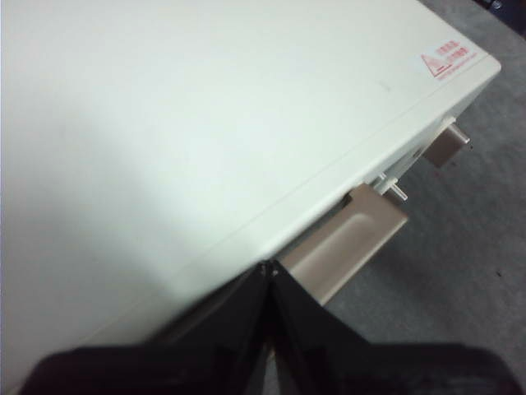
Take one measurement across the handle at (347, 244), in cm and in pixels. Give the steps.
True size ≈ 2.2 cm
Edge pixels: (326, 223), (365, 262)
Size in pixels = sqrt((365 - 326)^2 + (262 - 223)^2) = 55 px
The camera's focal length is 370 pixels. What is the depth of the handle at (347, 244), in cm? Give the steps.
Distance = focal length * true size / size in pixels = 370 * 2.2 / 55 = 14.8 cm
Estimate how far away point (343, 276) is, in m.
0.15
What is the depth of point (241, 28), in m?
0.19
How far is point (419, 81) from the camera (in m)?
0.20
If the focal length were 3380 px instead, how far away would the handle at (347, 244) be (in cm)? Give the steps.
Distance = focal length * true size / size in pixels = 3380 * 2.2 / 55 = 135.2 cm
